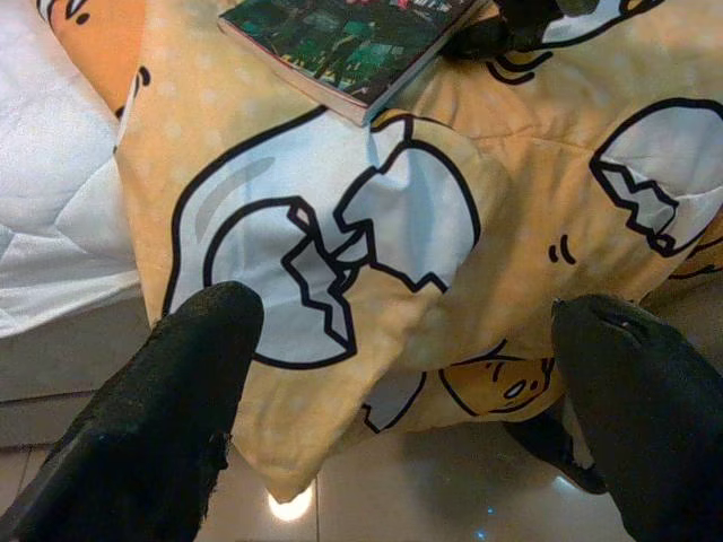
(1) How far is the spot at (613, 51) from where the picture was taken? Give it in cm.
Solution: 32 centimetres.
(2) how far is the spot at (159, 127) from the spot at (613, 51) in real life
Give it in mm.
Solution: 313 millimetres.
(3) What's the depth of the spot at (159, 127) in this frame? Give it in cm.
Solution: 28 centimetres.
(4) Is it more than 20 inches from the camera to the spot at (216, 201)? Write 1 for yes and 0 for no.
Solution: 0
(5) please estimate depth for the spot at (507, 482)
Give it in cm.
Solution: 78 centimetres.
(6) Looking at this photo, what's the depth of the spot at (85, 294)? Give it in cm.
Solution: 39 centimetres.
